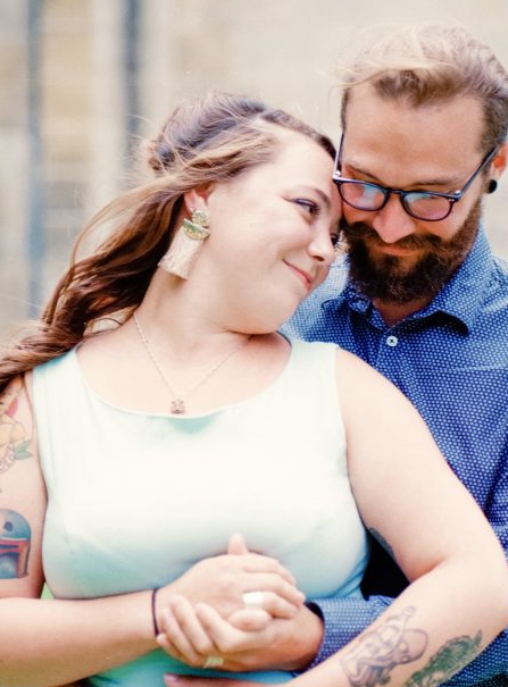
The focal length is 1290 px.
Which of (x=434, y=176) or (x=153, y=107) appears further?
(x=153, y=107)

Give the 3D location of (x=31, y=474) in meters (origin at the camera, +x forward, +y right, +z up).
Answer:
(2.05, -0.35, -0.21)

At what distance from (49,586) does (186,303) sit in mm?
521

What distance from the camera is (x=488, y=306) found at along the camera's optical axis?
8.00ft

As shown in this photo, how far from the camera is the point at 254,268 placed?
2.12 metres

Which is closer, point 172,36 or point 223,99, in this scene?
point 223,99

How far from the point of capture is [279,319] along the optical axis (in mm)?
2145

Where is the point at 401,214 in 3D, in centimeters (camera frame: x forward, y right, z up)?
(235, 27, 23)

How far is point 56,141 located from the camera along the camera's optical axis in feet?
39.4

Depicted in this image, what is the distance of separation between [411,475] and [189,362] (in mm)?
417

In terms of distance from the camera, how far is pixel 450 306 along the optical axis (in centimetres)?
240

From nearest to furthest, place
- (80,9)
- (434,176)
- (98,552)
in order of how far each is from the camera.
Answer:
(98,552)
(434,176)
(80,9)

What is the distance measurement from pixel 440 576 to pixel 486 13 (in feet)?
37.0

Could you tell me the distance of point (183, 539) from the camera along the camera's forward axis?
194 cm

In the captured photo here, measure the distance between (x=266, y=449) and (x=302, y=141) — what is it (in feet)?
1.80

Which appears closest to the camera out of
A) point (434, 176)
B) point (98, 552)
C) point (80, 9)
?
point (98, 552)

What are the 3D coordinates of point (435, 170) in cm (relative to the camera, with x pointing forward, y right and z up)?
(233, 33, 31)

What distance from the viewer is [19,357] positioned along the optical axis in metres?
2.18

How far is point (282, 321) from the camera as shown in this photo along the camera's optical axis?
85.1 inches

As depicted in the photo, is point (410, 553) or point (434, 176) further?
point (434, 176)

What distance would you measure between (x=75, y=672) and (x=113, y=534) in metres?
0.23

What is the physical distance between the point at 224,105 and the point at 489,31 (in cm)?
1080

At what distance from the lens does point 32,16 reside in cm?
1244
